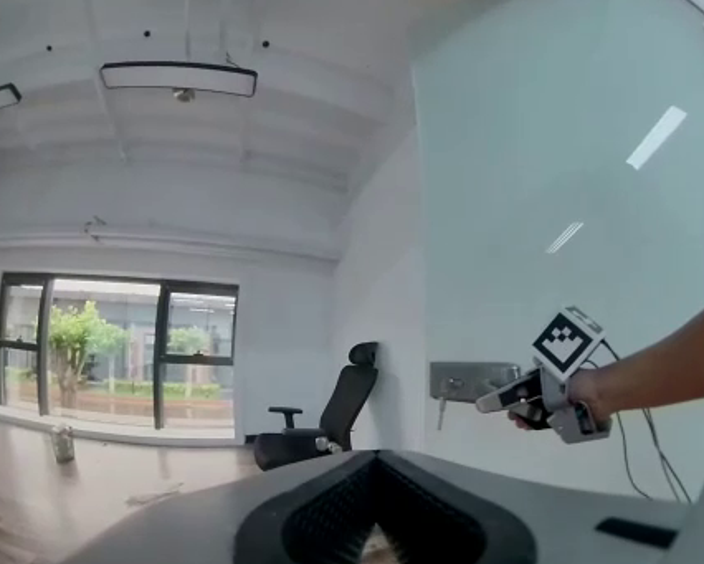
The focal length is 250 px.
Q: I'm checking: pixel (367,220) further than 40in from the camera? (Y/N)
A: Y
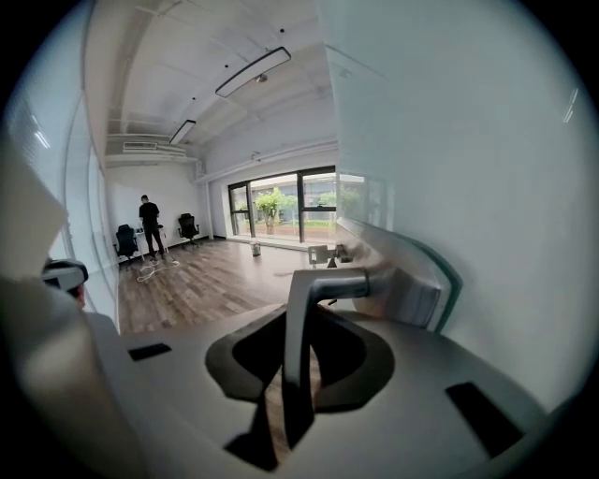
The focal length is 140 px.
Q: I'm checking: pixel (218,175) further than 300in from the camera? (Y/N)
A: N
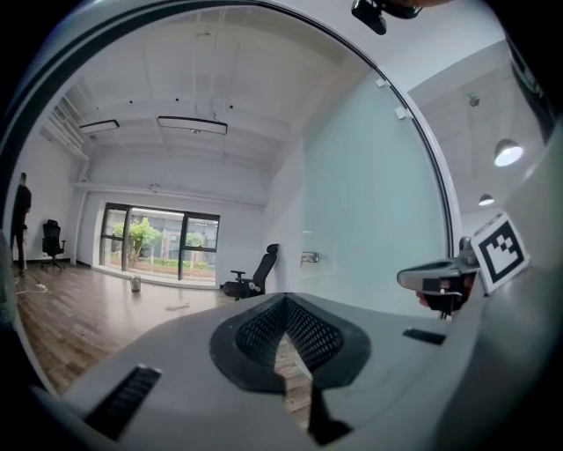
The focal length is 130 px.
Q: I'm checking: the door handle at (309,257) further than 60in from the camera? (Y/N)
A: N
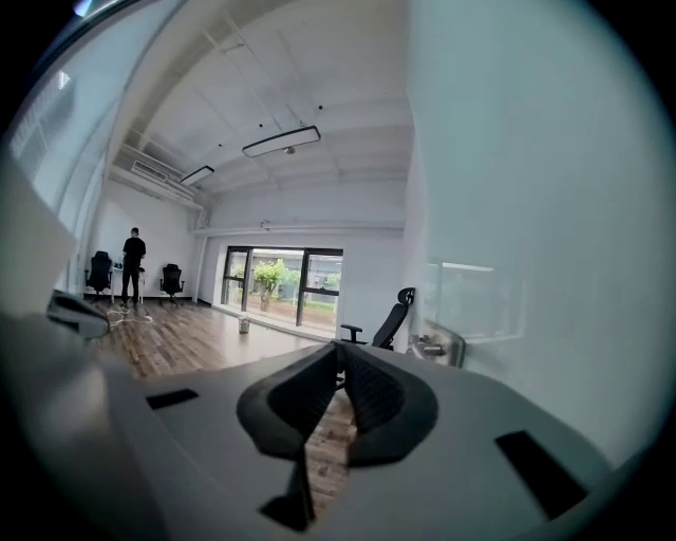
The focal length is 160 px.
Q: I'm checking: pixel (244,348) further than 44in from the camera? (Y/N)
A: Y
